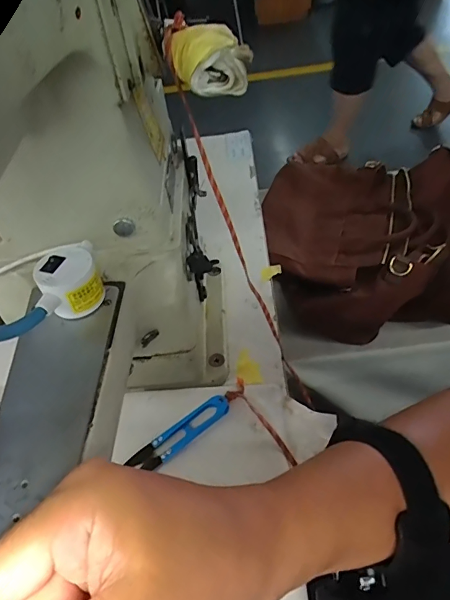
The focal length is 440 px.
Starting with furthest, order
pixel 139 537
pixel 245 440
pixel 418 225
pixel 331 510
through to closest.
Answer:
pixel 418 225 → pixel 245 440 → pixel 331 510 → pixel 139 537

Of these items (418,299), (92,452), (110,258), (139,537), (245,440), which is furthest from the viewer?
(418,299)

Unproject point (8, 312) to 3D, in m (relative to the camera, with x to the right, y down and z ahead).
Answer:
(-0.165, 0.010, 0.334)

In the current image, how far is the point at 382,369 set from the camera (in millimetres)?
710

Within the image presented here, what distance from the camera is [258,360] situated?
432mm

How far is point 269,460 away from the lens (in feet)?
1.127

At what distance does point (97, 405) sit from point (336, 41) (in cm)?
214.1

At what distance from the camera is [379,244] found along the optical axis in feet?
2.272

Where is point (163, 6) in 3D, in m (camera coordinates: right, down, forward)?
(-0.345, -1.657, 2.450)

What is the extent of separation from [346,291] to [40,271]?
46.9 centimetres

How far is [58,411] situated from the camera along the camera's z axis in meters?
0.239

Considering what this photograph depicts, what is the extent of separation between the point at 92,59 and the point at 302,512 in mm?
238

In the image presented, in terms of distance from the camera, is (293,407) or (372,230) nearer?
(293,407)

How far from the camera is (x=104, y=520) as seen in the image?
158mm

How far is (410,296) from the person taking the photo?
600 millimetres

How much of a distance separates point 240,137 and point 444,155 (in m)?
0.337

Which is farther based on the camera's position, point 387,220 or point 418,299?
point 387,220

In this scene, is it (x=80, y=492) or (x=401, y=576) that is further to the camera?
(x=401, y=576)

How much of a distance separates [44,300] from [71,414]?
0.072 metres

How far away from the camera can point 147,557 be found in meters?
0.154

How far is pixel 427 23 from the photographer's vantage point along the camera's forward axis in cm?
149.8

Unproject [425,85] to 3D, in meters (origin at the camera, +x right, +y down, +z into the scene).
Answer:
(0.818, -0.876, 1.778)

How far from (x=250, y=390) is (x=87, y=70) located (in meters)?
0.273
